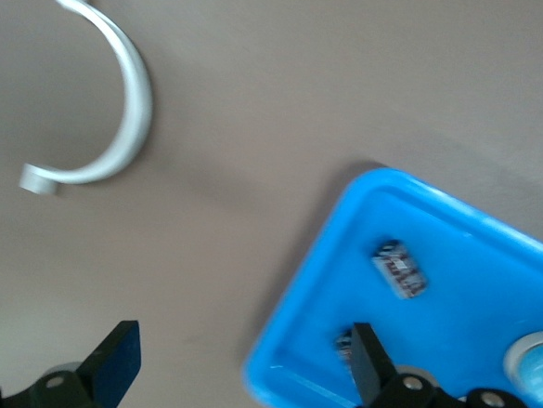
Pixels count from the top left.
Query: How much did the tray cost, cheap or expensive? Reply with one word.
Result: Unknown
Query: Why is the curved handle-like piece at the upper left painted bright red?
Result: It isn't red; the curved piece is silvery grey.
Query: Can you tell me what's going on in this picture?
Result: Black gripper fingers reach in from the bottom edge over a plain greyish-brown surface, where a blue tray holding a few small items sits at the lower right and a curved silvery piece lies at the upper left.
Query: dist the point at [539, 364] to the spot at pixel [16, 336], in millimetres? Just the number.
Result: 549
